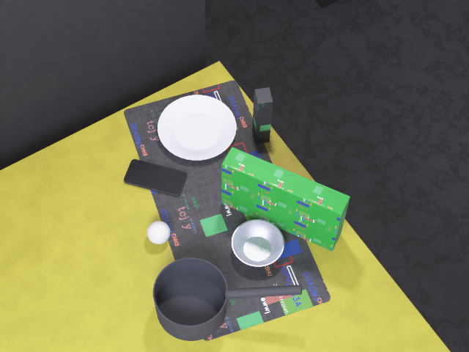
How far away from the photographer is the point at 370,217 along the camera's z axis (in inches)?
118.75

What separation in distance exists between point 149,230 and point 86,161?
0.289 meters

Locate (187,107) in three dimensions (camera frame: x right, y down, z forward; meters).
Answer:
(-0.126, -0.183, 2.412)

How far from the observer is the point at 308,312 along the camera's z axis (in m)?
2.130

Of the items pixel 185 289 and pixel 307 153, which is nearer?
pixel 185 289

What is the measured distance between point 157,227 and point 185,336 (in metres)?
0.276

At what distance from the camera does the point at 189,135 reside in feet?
7.792

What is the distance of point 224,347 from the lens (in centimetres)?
208.3

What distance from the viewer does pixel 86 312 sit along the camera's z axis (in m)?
2.123

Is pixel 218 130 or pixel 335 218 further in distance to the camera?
pixel 218 130

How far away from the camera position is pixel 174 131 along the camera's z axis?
238.0 centimetres

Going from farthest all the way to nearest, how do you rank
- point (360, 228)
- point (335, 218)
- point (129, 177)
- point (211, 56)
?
point (211, 56) > point (360, 228) > point (129, 177) > point (335, 218)

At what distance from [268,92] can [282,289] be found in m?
0.502

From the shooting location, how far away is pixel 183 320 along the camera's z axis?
211.0cm

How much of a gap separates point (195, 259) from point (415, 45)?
1.660 metres

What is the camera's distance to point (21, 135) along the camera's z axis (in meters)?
2.410

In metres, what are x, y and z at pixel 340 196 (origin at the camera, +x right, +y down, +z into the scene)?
(0.243, 0.046, 2.074)
